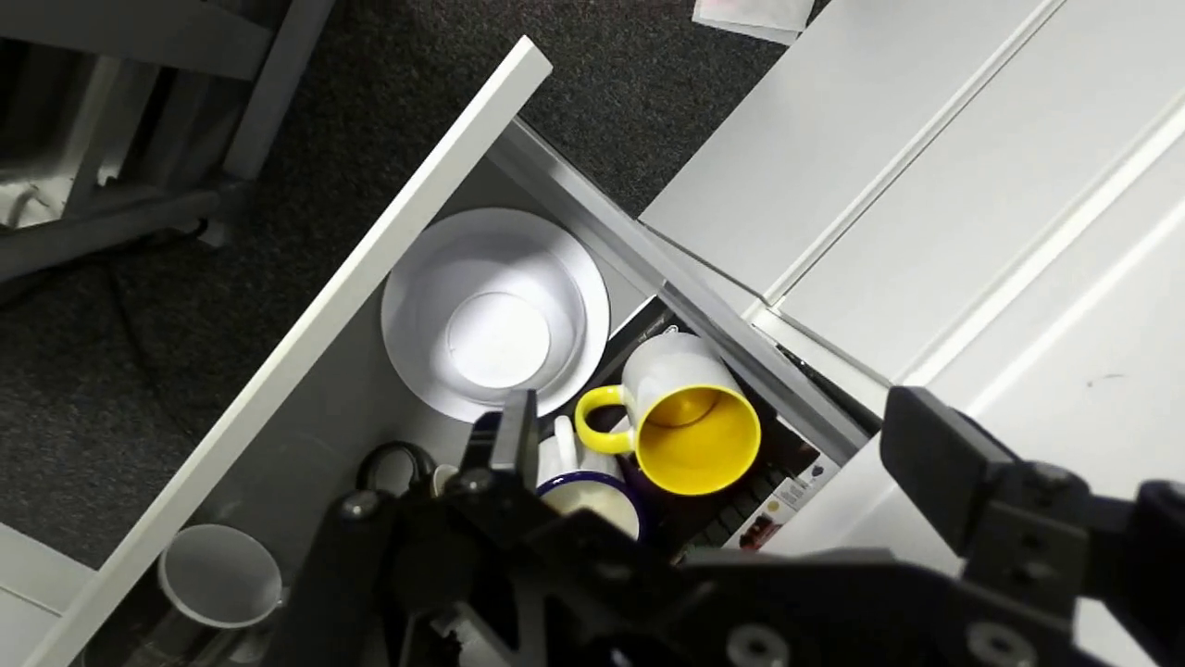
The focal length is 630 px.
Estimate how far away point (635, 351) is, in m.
0.49
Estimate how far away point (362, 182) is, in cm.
109.8
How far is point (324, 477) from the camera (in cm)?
49.3
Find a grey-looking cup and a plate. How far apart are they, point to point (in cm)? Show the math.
Grey-looking cup: pixel (219, 574), depth ≈ 47.1 cm
Plate: pixel (501, 334), depth ≈ 42.8 cm
Offset in the image plane ≈ 27.9 cm
Depth offset = 47.1 - 42.8 = 4.3 cm
Total distance = sqrt(offset in the image plane^2 + depth offset^2) = sqrt(27.9^2 + 4.3^2) = 28.2 cm
